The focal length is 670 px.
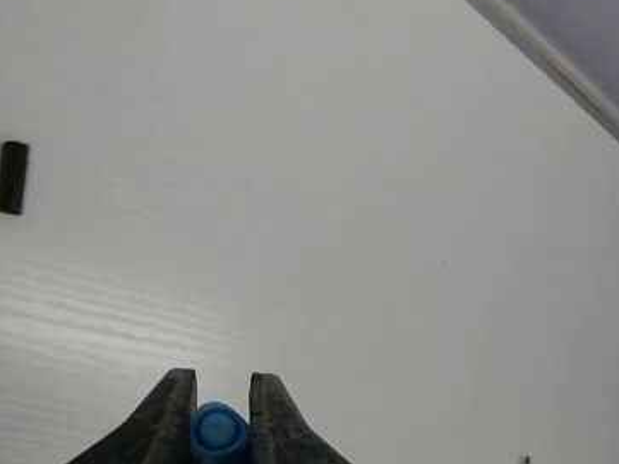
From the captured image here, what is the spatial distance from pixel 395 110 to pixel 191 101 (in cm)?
16.3

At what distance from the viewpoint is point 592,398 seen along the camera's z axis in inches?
25.24

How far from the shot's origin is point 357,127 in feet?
1.437

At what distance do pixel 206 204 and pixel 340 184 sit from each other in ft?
0.336

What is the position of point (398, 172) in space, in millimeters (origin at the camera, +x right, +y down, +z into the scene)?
(59, -39, 464)

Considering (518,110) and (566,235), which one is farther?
(566,235)

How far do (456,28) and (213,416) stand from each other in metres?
0.459

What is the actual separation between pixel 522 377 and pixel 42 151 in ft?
1.392

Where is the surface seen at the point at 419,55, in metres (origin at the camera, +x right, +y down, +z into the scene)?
(0.074, -0.120, 0.487)

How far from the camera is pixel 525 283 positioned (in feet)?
1.864

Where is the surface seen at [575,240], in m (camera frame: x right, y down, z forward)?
(0.238, 0.009, 0.628)

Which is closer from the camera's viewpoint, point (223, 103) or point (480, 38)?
point (223, 103)

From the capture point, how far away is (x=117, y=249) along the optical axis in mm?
317

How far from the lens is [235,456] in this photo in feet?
0.369

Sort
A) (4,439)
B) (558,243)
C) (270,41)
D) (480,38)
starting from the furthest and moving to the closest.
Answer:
(558,243) → (480,38) → (270,41) → (4,439)

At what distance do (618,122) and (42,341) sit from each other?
60.9 cm

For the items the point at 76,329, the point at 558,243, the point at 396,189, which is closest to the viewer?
the point at 76,329

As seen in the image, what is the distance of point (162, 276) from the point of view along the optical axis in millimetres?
332

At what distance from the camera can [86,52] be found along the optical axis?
0.314 meters

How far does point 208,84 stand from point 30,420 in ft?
0.631

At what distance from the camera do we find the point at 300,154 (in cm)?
40.3

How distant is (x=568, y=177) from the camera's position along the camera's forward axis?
0.625 m

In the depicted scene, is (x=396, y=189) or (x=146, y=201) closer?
(x=146, y=201)
